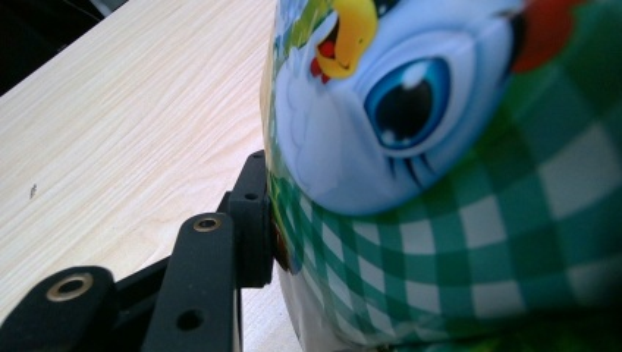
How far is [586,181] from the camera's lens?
3.8 centimetres

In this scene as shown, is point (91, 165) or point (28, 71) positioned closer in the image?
point (91, 165)

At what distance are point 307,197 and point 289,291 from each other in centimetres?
3.5

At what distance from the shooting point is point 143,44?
351 mm

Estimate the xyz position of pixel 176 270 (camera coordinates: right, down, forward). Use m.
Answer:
(-0.028, 0.019, 0.065)

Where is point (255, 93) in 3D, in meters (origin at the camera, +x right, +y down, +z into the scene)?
(-0.044, -0.066, 0.254)

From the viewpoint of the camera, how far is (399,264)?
58 millimetres

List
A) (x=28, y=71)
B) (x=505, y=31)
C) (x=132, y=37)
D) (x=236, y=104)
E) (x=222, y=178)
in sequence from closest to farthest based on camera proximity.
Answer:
(x=505, y=31) < (x=222, y=178) < (x=236, y=104) < (x=132, y=37) < (x=28, y=71)

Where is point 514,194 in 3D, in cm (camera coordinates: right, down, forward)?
(2.8, 0.2, 4.4)

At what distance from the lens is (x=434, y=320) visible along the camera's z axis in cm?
5.7

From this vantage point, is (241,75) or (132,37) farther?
(132,37)

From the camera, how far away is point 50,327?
0.053 metres

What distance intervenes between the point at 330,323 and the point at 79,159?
11.48 inches

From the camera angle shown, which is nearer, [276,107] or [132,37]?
[276,107]

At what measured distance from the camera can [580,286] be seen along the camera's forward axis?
0.042 meters

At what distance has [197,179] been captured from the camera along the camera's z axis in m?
0.225

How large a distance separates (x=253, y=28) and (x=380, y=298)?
0.983ft

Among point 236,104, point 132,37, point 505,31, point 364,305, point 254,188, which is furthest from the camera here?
point 132,37

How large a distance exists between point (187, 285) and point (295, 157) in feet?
0.113

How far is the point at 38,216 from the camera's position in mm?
253

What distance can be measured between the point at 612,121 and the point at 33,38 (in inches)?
74.36

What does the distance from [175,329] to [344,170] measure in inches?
1.59

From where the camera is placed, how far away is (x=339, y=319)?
0.074 metres
